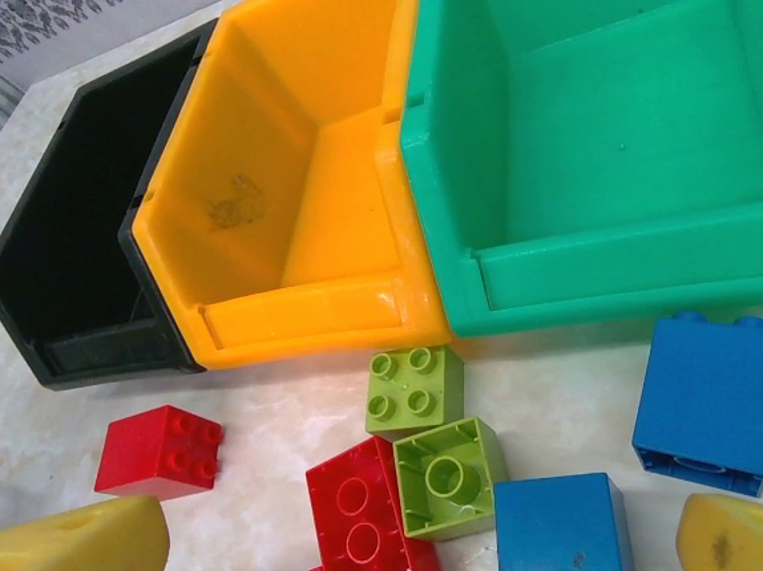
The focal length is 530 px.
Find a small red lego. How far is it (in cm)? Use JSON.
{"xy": [161, 452], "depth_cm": 21.9}
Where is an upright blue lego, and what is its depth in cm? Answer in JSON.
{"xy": [711, 399], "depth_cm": 13.4}
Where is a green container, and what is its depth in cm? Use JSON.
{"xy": [620, 252], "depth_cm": 15.3}
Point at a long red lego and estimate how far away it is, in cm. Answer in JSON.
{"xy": [374, 545], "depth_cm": 17.3}
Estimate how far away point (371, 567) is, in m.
0.168
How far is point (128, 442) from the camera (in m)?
0.229
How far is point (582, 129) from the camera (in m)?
0.229
